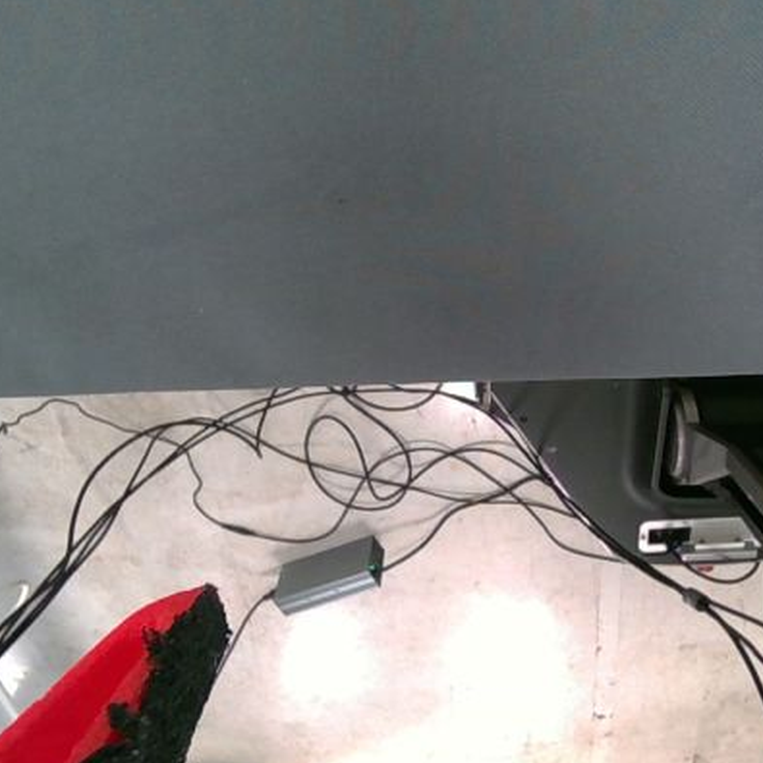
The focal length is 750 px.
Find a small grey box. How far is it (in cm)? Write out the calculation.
Location: (333, 574)
Edge pixels: (274, 592), (383, 558)
Span in pixels = √((383 - 274)² + (592 - 558)²) = 114 px
True span ≈ 22.3 cm
Depth = focal length · true span / span in pixels = 750 · 22.3 / 114 = 146.7 cm
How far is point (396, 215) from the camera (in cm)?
21.6
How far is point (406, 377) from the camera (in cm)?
24.8
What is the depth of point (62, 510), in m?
1.407
